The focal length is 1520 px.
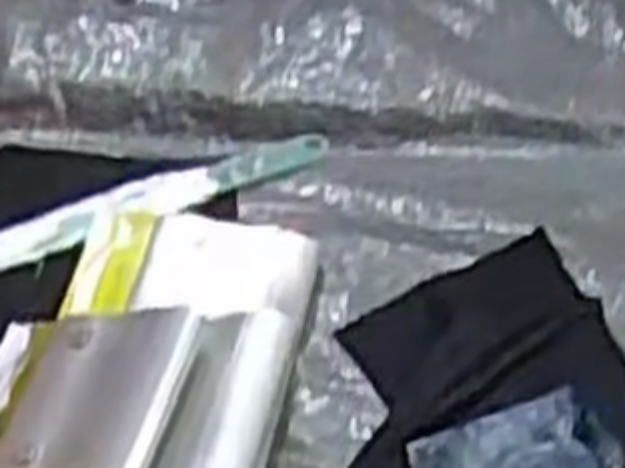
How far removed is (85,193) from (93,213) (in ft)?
0.043

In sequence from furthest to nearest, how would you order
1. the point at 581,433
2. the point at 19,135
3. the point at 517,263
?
the point at 19,135
the point at 517,263
the point at 581,433

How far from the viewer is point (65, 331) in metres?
0.780

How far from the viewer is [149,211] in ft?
2.917

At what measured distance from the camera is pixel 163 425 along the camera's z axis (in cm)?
71.6

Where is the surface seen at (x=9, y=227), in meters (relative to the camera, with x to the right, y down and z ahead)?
(-0.171, -0.004, 0.875)

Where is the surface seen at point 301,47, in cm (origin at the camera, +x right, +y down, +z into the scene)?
(-0.6, -11.6, 94.7)

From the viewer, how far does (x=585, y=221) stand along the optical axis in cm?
85.6

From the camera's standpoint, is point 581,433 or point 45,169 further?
point 45,169

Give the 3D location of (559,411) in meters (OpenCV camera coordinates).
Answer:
(0.129, 0.093, 0.785)

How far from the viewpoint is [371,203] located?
87.9 cm

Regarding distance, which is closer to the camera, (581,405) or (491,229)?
(581,405)

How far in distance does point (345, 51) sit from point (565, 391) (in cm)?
27.5

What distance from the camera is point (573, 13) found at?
97.0 cm

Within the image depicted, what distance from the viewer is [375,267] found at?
85.7 centimetres

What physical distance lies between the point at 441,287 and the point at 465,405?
80 mm

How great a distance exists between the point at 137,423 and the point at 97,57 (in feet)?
1.064

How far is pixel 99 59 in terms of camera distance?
3.173 feet

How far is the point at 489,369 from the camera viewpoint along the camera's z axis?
0.806m

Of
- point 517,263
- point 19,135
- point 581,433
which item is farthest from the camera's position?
point 19,135

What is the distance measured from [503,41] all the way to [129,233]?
268mm

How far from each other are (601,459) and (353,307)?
0.167 meters
